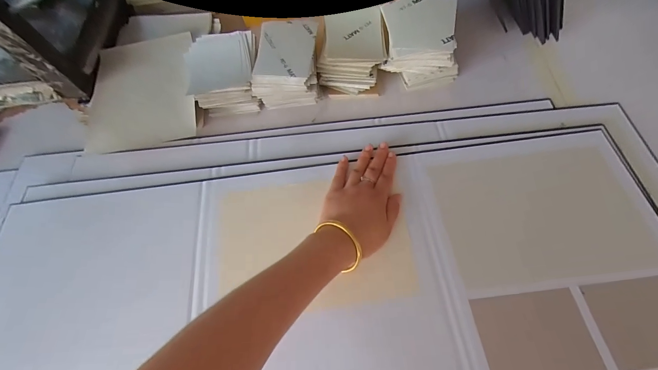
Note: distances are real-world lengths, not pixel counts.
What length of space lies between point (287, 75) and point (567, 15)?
2.351 feet

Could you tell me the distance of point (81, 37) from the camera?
0.48 metres

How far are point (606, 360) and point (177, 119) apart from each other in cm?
61.4

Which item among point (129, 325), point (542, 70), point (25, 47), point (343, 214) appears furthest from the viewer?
point (129, 325)

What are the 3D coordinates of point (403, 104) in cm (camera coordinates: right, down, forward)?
(12.0, -12.9, 47.4)

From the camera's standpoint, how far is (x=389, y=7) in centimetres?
44.5

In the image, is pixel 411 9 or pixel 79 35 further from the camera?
pixel 79 35

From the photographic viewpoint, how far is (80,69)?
0.47 meters

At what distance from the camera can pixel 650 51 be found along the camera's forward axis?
0.58 meters

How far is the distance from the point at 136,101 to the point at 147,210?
235 millimetres

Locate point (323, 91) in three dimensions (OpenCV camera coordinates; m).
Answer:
(-0.009, -0.154, 0.488)

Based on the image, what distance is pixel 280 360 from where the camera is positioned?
30.8cm

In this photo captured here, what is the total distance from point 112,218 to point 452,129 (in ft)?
2.01

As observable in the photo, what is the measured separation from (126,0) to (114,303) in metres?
0.57

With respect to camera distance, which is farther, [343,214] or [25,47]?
[25,47]

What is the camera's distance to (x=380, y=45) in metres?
0.43

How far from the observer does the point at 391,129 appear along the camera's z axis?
1.460 feet

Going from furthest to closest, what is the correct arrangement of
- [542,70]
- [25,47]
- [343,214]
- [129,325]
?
1. [129,325]
2. [542,70]
3. [25,47]
4. [343,214]

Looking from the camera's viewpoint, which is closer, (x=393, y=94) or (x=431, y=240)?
(x=431, y=240)

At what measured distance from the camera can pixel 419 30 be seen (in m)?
0.41

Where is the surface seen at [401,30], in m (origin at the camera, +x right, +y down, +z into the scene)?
(0.103, -0.220, 0.422)

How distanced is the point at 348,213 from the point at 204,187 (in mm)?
209

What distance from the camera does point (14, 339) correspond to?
40.6 cm
